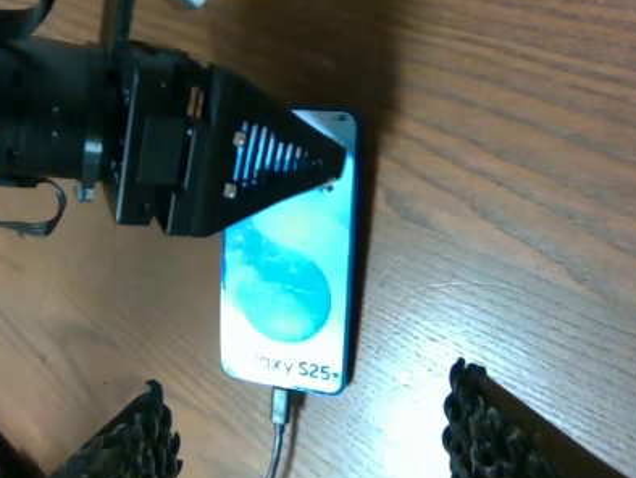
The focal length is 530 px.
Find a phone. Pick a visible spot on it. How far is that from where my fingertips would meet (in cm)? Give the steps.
Where the fingertips would meet: pixel (291, 425), depth ≈ 9.5 cm
Phone: pixel (288, 249), depth ≈ 28.9 cm
Forward = object depth − fingertip depth = 28.9 − 9.5 = 19.4 cm
Right of the fingertips ≈ -0.2 cm
Down from the fingertips ≈ -2.6 cm
Total distance = √(forward² + right² + down²) = √(19.4² + (-0.2)² + (-2.6)²) = 19.6 cm
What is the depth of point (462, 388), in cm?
9.1
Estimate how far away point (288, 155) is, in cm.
22.9
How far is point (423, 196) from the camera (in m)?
0.259
